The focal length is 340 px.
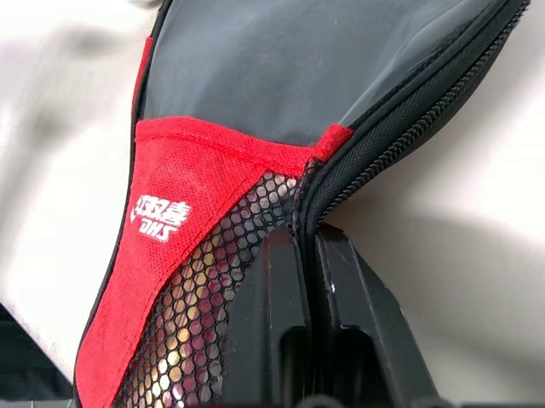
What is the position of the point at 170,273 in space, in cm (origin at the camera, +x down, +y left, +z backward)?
(2.2, 3.2, -10.7)

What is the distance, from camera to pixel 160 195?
0.406 ft

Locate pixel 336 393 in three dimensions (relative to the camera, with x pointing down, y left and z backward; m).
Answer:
(0.037, -0.013, -0.065)

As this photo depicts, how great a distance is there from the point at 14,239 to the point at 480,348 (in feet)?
0.981

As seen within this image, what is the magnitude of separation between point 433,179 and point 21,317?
0.834ft

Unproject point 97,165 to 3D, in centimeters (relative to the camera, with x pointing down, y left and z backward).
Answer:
(-2.7, 12.0, -23.3)

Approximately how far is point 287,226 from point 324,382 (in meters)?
0.037

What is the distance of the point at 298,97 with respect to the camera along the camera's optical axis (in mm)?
120

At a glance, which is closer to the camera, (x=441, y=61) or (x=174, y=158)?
(x=441, y=61)

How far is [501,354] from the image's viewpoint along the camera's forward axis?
3.55 inches

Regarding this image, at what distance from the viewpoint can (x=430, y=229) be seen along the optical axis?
0.343ft

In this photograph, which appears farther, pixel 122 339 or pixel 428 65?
pixel 122 339

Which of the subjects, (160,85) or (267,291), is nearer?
(267,291)

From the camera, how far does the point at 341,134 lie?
3.36 inches

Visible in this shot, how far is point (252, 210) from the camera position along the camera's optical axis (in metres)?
0.104

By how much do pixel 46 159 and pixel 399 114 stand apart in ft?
0.927

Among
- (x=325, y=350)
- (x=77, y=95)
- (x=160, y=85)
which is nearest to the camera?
(x=325, y=350)

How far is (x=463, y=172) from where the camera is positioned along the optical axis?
0.104 m

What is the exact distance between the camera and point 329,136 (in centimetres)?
8.9

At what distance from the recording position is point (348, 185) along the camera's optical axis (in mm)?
86

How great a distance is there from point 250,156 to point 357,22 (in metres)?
0.061

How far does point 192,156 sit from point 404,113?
74 millimetres

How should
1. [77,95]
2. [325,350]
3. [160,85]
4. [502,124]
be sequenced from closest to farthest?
[325,350] < [502,124] < [160,85] < [77,95]
